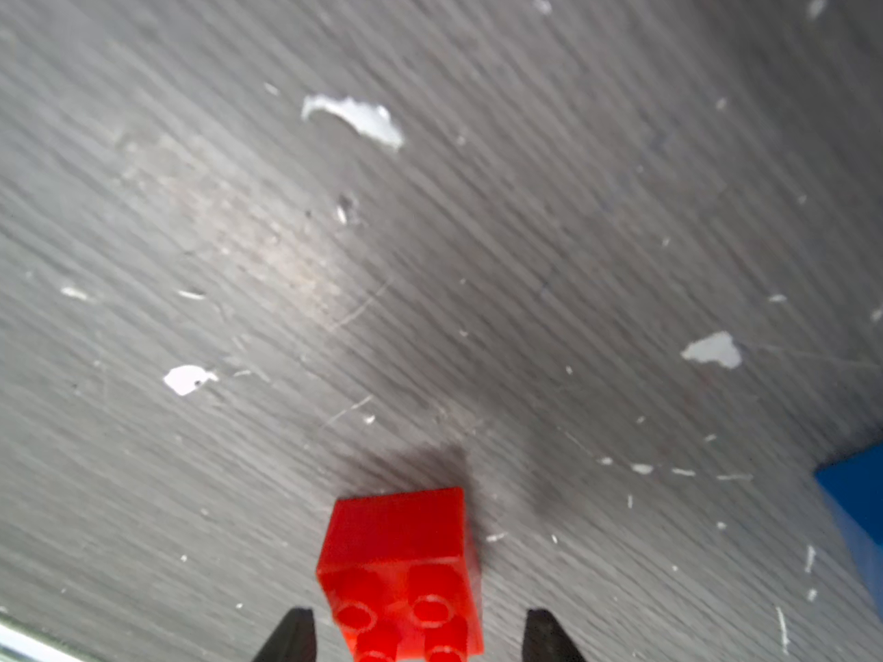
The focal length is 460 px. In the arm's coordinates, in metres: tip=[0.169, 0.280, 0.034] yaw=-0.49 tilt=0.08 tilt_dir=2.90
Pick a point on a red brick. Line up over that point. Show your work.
Red brick: at (402, 552)
Going straight down, the gripper lands at: (439, 624)
Offset right in the image ≈ -0.008 m
Offset up in the image ≈ 0.014 m
Image right, in the arm's axes = (cos(yaw), sin(yaw)) = (cos(-0.49), sin(-0.49)) = (0.882, -0.471)
Image up, in the arm's axes = (-sin(yaw), cos(yaw)) = (0.471, 0.882)
Move = offset right · image right + offset up · image up = -0.008 · (0.882, -0.471) + 0.014 · (0.471, 0.882) = (0.000, 0.016) m
Target = tip + move = (0.169, 0.280) + (0.000, 0.016) = (0.169, 0.296) m
Distance to move = √(0.000² + 0.016²) = 0.016 m
Lined up before the move (within 0.02 m)? 0.016 < 0.02, so yes
